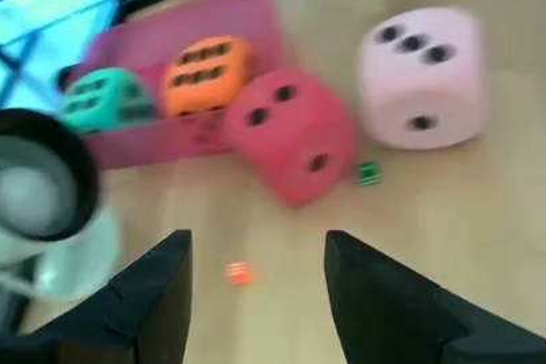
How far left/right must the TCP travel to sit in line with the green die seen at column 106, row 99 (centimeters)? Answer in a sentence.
Laterally, the green die seen at column 106, row 99 lies away from the gripper tips by 12.4 cm to the left.
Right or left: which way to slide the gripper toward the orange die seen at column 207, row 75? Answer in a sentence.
To reach the orange die seen at column 207, row 75, the hand has to go left.
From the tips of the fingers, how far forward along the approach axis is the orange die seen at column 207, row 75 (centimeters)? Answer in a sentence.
Projected onto the approach axis, the distance from the fingertips to the orange die seen at column 207, row 75 comes to 31.7 cm.
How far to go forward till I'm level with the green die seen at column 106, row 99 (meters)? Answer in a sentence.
Only counting the approach direction, the green die seen at column 106, row 99 is forward of the fingertip plane by 0.358 m.
